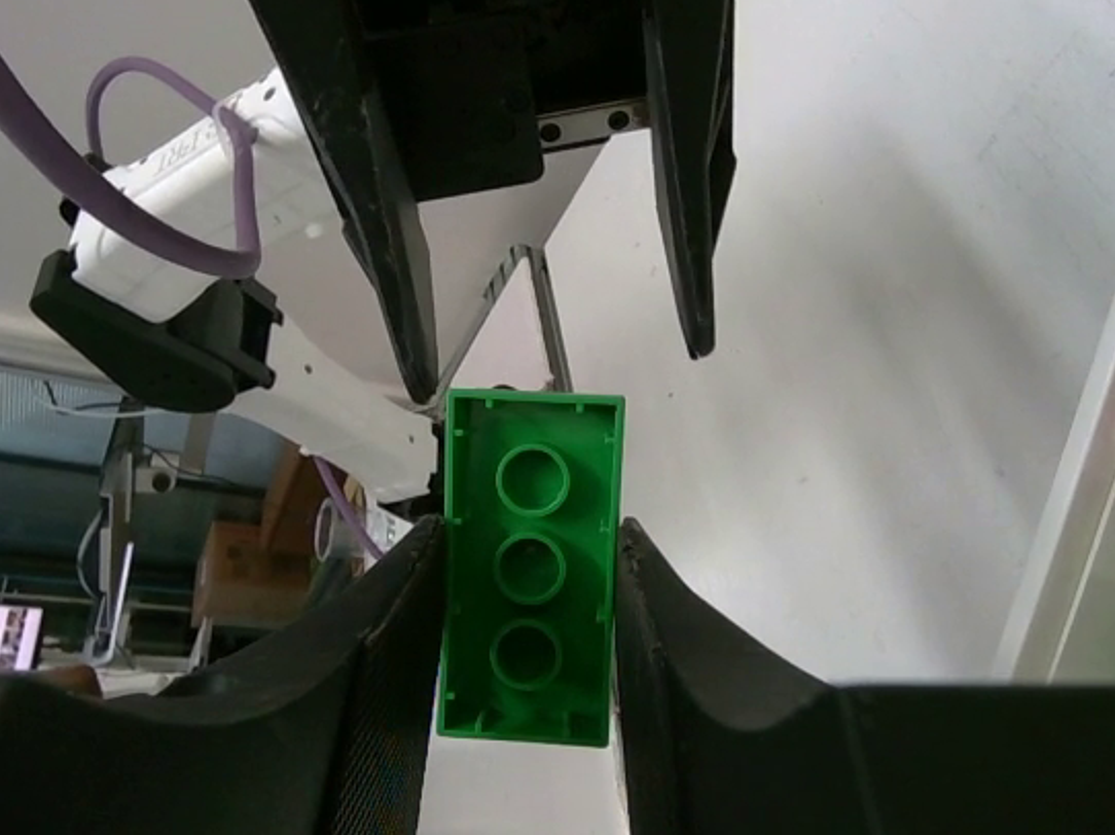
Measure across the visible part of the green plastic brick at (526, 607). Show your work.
True size ≈ 6.2 cm
Endpoints: (521, 738), (536, 393)
Apparent size = √((536 - 521)² + (738 - 393)²) = 345 px
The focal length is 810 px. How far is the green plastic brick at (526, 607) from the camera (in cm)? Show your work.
Distance = focal length × true size / apparent size = 810 × 6.2 / 345 = 14.6 cm
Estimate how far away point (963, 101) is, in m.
0.413
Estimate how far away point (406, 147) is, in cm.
22.1
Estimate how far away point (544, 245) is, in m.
0.946
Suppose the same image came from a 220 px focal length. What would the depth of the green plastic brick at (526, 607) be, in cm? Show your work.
Distance = focal length × true size / apparent size = 220 × 6.2 / 345 = 4.0 cm
